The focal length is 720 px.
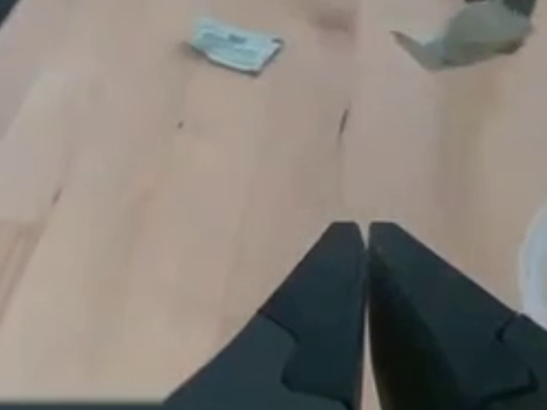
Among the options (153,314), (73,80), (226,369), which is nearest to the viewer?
(226,369)

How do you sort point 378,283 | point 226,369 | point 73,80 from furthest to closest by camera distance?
point 73,80, point 378,283, point 226,369

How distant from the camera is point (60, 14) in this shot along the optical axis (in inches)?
18.38

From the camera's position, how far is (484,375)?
6.4 cm

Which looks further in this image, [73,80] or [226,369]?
[73,80]

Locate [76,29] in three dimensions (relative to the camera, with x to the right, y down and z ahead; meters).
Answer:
(-0.126, -0.112, 0.454)

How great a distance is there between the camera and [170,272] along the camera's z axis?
323mm

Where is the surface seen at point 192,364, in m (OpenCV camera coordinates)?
(-0.031, 0.063, 0.291)

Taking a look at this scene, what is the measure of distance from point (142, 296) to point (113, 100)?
13.7cm

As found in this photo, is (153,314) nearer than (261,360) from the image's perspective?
No

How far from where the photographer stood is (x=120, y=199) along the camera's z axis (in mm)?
354

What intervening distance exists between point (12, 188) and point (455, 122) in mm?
231

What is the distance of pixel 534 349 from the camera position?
68 mm

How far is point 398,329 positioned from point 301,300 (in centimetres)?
1.6

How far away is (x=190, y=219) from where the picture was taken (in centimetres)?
34.2

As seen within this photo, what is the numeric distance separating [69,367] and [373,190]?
15.8 centimetres

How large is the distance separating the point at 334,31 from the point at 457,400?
38.9 cm

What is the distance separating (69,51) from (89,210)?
13.5 cm

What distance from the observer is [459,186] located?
345 mm

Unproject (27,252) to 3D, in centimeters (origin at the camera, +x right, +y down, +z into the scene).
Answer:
(-11.3, 2.1, 33.6)

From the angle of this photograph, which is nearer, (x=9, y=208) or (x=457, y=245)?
(x=457, y=245)

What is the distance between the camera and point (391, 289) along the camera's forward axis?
0.293ft

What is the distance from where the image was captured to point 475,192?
1.124 feet
